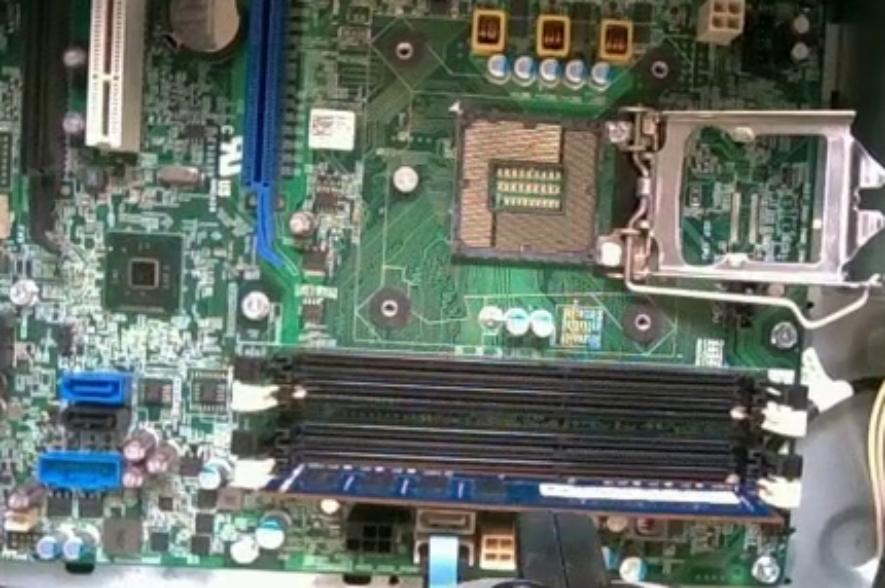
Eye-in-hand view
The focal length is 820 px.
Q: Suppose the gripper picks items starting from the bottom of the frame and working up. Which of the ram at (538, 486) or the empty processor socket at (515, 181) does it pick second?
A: the empty processor socket
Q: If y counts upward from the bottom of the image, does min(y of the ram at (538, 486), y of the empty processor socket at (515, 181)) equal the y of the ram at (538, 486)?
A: yes
